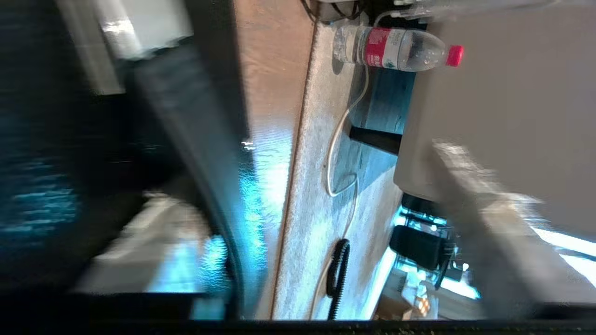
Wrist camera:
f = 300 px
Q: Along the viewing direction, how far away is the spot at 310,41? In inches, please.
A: 14.1 inches
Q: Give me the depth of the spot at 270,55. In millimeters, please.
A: 304 millimeters
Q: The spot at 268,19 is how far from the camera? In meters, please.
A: 0.285 meters
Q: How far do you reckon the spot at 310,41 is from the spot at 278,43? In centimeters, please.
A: 6.5 centimeters
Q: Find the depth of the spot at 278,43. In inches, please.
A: 12.2 inches
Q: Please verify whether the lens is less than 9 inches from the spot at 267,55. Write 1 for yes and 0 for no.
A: 0
